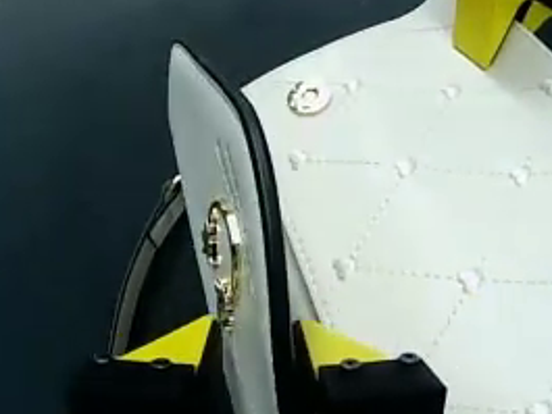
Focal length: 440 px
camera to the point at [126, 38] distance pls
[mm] It's about 329 mm away.
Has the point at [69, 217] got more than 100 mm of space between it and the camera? Yes
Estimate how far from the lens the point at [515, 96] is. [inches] Close to 5.9 in.
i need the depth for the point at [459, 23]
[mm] It's 160 mm away.
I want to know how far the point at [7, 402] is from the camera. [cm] Looks like 18.7 cm.
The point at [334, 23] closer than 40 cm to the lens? Yes
